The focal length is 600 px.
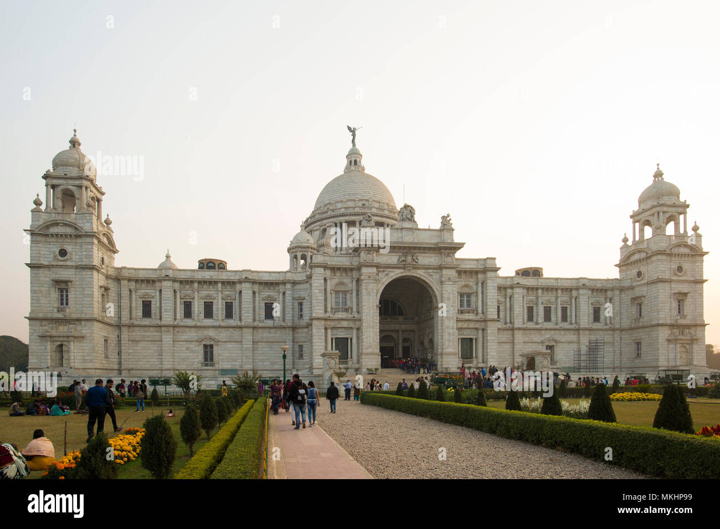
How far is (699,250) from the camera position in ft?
188

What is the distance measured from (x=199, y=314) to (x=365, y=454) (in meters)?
44.6

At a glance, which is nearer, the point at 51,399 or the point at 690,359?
the point at 51,399

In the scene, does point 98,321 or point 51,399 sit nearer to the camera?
point 51,399

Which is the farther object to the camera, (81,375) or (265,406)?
(81,375)

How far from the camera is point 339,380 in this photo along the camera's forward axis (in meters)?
45.6

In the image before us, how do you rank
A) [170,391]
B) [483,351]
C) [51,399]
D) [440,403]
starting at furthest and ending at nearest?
[483,351] > [170,391] > [51,399] > [440,403]

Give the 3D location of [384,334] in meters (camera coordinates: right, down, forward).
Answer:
(2.52, 7.13, 61.31)

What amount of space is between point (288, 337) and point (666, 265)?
1443 inches

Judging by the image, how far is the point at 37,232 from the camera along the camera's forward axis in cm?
4791

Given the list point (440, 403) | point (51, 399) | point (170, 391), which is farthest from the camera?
point (170, 391)

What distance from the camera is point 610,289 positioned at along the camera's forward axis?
205 feet

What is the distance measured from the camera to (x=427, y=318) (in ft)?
192

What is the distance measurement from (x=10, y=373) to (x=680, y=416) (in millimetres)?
59654

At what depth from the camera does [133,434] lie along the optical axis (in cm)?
1659

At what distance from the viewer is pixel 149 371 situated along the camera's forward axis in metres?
54.4

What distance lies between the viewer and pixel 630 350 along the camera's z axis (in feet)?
199

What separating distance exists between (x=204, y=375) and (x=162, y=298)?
8156 mm

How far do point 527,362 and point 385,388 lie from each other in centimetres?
1780

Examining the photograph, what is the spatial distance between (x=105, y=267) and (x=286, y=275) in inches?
644

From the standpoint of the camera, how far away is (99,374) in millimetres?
48656

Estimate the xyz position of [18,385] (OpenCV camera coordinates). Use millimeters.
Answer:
(-20417, 7208, 35812)

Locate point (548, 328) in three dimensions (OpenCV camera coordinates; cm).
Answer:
(1912, 648, 6100)
